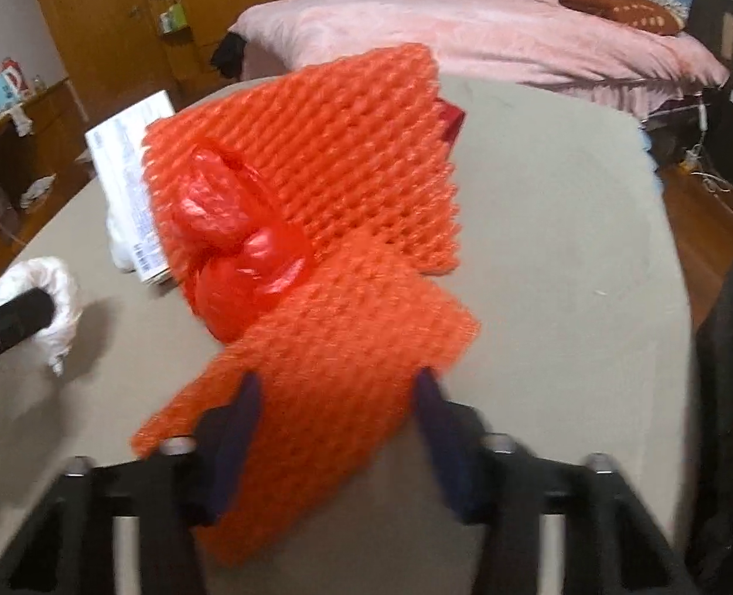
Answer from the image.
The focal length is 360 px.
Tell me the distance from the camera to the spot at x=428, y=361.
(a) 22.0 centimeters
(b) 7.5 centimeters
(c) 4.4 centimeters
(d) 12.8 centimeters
(d)
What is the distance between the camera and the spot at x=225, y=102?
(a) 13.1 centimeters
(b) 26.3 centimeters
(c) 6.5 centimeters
(a)
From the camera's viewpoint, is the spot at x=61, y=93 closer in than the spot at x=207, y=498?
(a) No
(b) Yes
(a)
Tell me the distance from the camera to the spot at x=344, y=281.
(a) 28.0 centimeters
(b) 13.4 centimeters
(b)
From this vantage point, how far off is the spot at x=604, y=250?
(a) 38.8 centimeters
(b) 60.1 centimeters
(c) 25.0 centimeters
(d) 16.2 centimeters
(d)
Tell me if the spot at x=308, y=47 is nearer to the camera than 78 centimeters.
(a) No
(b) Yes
(b)
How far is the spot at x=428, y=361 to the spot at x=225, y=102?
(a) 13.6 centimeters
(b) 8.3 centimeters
(a)
